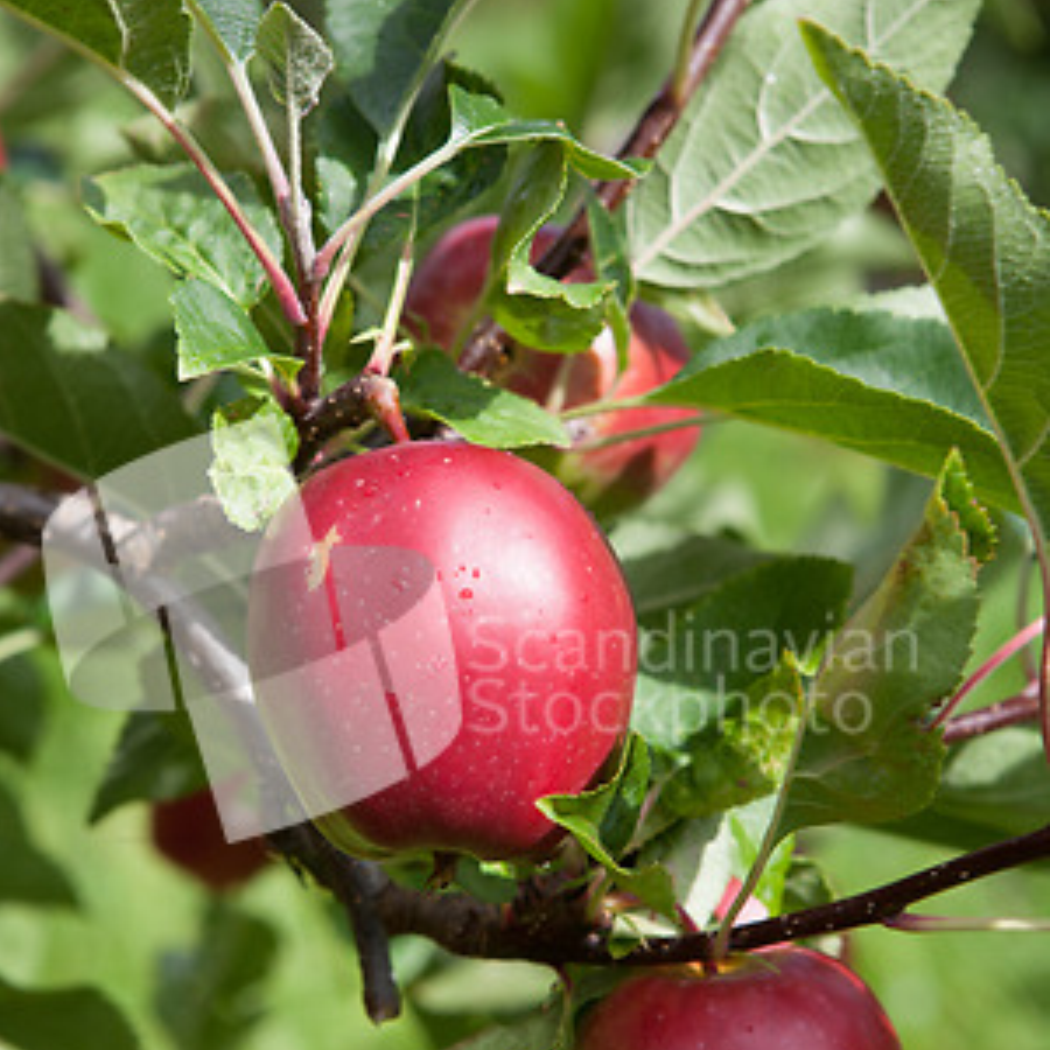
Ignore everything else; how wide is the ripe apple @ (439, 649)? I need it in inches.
I'd estimate 2.7 inches.

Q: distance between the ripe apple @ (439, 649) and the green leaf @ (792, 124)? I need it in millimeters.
About 193 millimeters, straight-line.

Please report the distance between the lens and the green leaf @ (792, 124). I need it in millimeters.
Maybe 601 millimeters.

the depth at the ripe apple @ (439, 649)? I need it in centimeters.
It's about 46.3 centimeters away.

